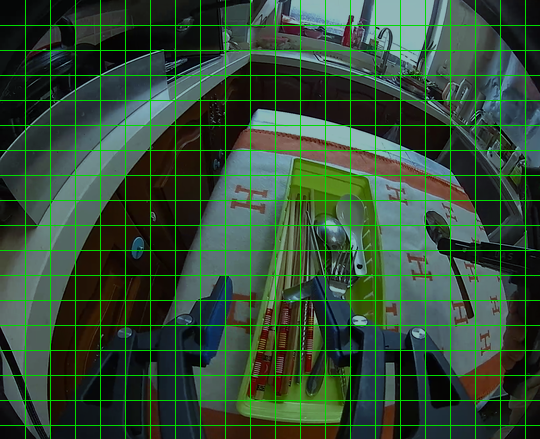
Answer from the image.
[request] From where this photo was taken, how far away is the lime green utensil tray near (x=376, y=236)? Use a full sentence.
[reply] The camera is separated from the lime green utensil tray near (x=376, y=236) by 213mm.
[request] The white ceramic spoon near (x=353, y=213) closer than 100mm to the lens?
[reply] no
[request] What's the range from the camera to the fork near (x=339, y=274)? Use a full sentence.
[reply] The range from the camera to the fork near (x=339, y=274) is 212mm.
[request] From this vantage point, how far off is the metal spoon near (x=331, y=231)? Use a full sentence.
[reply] The distance between the camera and the metal spoon near (x=331, y=231) comes out to 247mm.
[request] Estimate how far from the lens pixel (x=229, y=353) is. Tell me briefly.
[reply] The camera is separated from pixel (x=229, y=353) by 169mm.
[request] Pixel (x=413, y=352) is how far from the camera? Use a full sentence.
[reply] Relative to the camera, pixel (x=413, y=352) sits at a depth of 53mm.
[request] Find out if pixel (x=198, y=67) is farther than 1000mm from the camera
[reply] no
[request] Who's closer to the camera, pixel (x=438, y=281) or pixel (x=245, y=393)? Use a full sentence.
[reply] From the camera's viewpoint, the closer of pixel (x=438, y=281) and pixel (x=245, y=393) is pixel (x=245, y=393).
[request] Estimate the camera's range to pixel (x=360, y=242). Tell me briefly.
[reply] Pixel (x=360, y=242) appears at a camera distance of 237mm.
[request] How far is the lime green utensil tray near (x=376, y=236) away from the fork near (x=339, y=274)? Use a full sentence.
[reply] The Euclidean distance from the lime green utensil tray near (x=376, y=236) to the fork near (x=339, y=274) measures 61mm.
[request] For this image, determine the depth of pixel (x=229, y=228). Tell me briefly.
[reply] From the lens, pixel (x=229, y=228) is about 250mm away.
